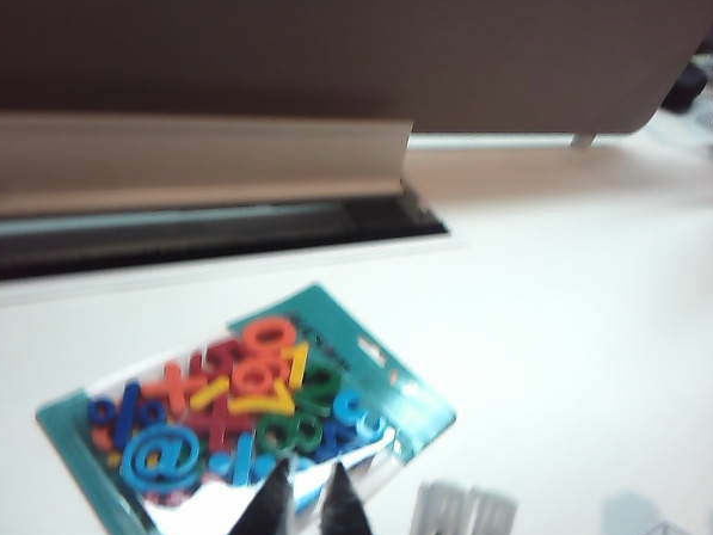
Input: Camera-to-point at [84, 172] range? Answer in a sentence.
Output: I'd estimate 37.7 centimeters.
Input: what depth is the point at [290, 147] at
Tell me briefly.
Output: About 44.3 centimeters from the camera.
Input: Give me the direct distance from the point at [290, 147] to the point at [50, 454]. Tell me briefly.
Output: Close to 28.2 centimeters.
